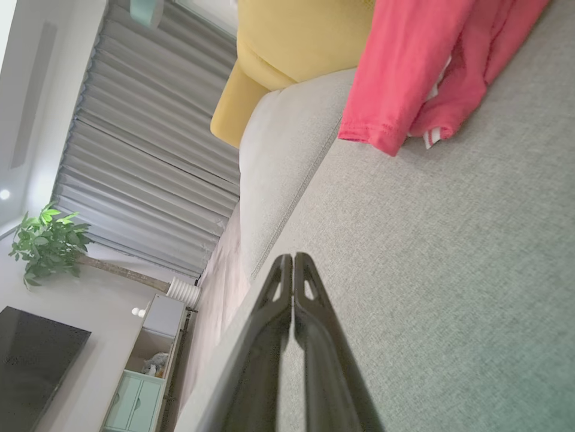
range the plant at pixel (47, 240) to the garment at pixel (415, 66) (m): 3.7
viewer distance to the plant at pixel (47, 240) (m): 2.9
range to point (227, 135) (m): 2.8
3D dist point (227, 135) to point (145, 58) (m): 1.4
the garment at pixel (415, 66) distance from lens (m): 0.2
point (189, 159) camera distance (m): 3.7
